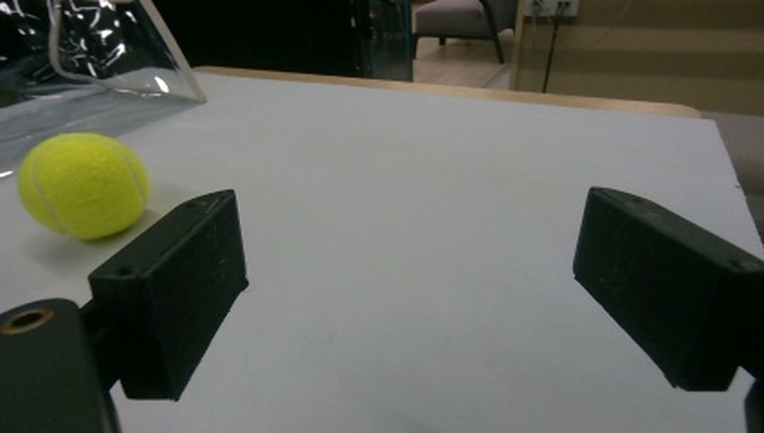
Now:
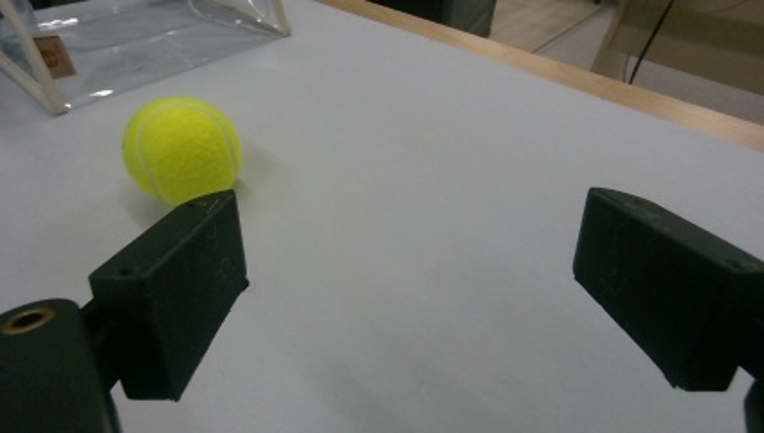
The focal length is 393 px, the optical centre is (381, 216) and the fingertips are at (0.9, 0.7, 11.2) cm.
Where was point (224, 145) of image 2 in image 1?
[124, 167]
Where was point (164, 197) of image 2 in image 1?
[65, 225]
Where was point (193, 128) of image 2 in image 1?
[89, 153]
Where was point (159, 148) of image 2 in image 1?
[53, 174]
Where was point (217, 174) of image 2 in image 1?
[119, 195]
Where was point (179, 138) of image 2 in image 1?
[74, 162]
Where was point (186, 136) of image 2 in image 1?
[82, 160]
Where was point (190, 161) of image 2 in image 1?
[87, 183]
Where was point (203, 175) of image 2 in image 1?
[104, 196]
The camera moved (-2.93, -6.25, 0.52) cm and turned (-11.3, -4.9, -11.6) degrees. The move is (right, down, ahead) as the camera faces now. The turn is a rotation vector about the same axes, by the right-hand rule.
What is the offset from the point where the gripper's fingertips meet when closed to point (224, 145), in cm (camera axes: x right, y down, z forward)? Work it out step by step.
In image 1: (124, 167)
Lens distortion: small
Without the rotation = (124, 167) rotated by (11.3, 4.9, 11.6) degrees = (179, 41)
Disparity in y = 41 - 145 = -104 px
Pixels from centre = 41 - 216 = -175 px
Depth = (focal length × move down - pixels from centre × move ahead) / disparity = (393 × (-6.25) - (-175) × 0.52) / (-104) = (-2456.25 - (-91)) / (-104) = -2365.25 / (-104) = 22.7 cm
Right of the camera = (x - centre x) × depth / focal length = (224 - 381) × 22.7 / 393 = -9.1 cm
Down from the camera = (y - centre y) × depth / focal length = (145 - 216) × 22.7 / 393 = -4.1 cm
From the fingertips = (right, down, depth) - fingertips = (-9.1, -4.1, 22.7) - (0.9, 0.7, 11.2) = (-10.0, -4.8, 11.5) cm
Between the fingers? no
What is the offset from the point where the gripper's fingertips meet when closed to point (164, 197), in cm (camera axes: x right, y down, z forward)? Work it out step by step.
In image 1: (65, 225)
Lens distortion: small
Without the rotation = (65, 225) rotated by (11.3, 4.9, 11.6) degrees = (121, 90)
Disparity in y = 90 - 197 = -107 px
Pixels from centre = 90 - 216 = -126 px
Depth = (focal length × move down - pixels from centre × move ahead) / disparity = (393 × (-6.25) - (-126) × 0.52) / (-107) = (-2456.25 - (-65.52)) / (-107) = -2390.73 / (-107) = 22.3 cm
Right of the camera = (x - centre x) × depth / focal length = (164 - 381) × 22.3 / 393 = -12.3 cm
Down from the camera = (y - centre y) × depth / focal length = (197 - 216) × 22.3 / 393 = -1.1 cm
From the fingertips = (right, down, depth) - fingertips = (-12.3, -1.1, 22.3) - (0.9, 0.7, 11.2) = (-13.2, -1.8, 11.1) cm
Between the fingers? no
